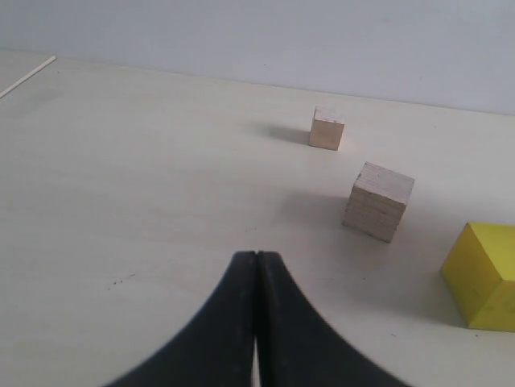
In the photo, the grainy cube @ [327, 125] is found to the right of the gripper.
Counting only the direction the gripper points, the grainy cube @ [327, 125] is ahead of the jaw tips by 0.389 meters.
The straight-line distance between the gripper tips and the large cube @ [478, 269] is 0.256 meters.
